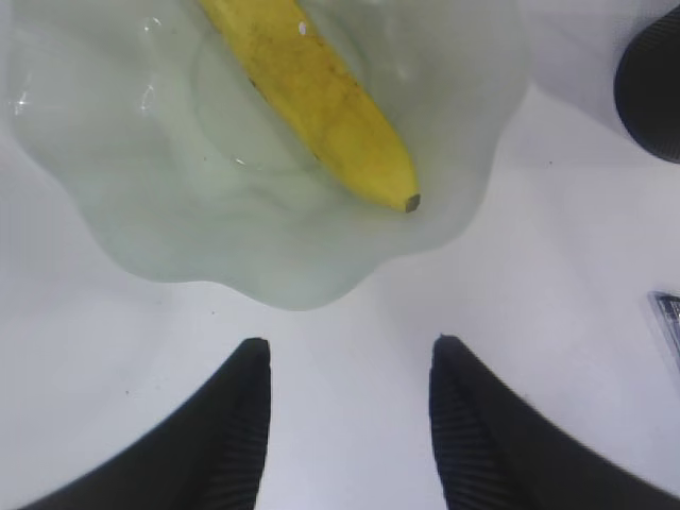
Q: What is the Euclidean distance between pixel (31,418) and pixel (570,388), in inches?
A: The distance is about 10.9 in.
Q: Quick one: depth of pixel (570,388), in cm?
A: Depth: 27.7 cm.
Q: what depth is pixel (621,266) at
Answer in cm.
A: Maybe 27.9 cm.
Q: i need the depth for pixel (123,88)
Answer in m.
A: 0.257 m from the camera.
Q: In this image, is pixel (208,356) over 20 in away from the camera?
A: no
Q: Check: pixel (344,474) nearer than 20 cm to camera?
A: no
